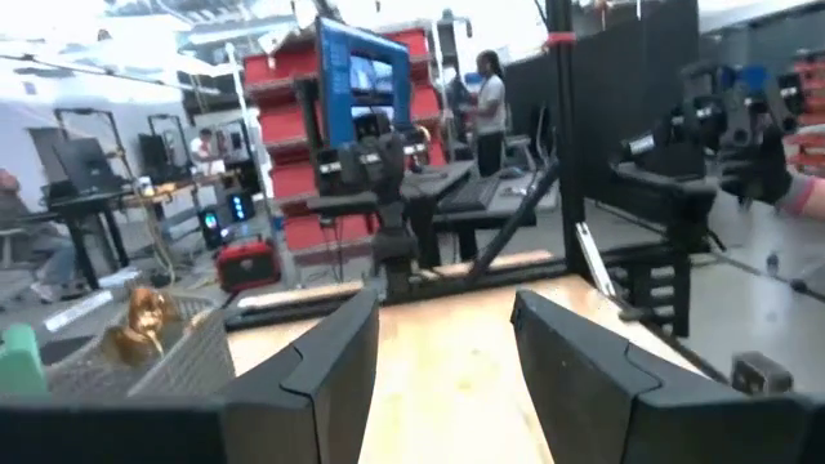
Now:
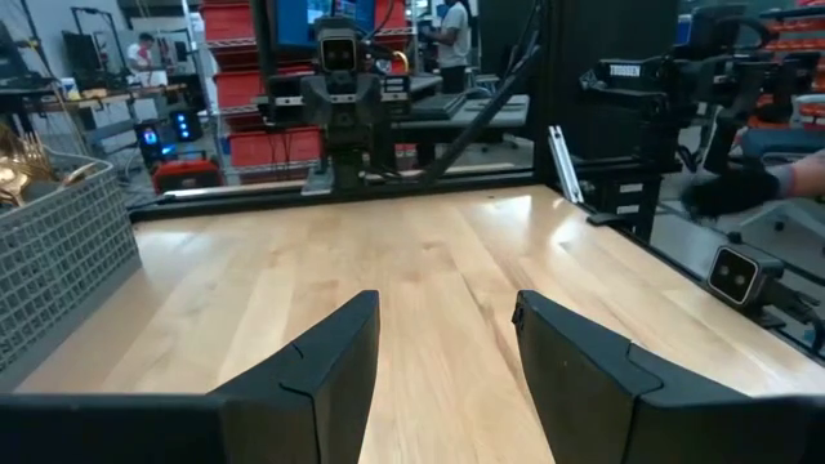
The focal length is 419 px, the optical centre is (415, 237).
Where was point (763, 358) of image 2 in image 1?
out of view
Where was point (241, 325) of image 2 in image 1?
hidden
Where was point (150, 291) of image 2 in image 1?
hidden
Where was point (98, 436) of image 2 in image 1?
on the gripper
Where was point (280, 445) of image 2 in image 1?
on the gripper
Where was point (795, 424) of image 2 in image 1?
on the gripper
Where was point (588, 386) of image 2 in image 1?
on the gripper
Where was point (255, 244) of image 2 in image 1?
hidden
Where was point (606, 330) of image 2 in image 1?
on the gripper
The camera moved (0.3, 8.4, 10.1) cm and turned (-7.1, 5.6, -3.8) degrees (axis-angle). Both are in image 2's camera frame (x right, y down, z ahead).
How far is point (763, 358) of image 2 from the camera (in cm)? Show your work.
Match in image 1: out of view, so can't triangulate
Estimated depth ~ 32.7 cm
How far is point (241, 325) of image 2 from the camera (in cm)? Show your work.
Match in image 1: hidden, so can't triangulate
Estimated depth ~ 40.8 cm
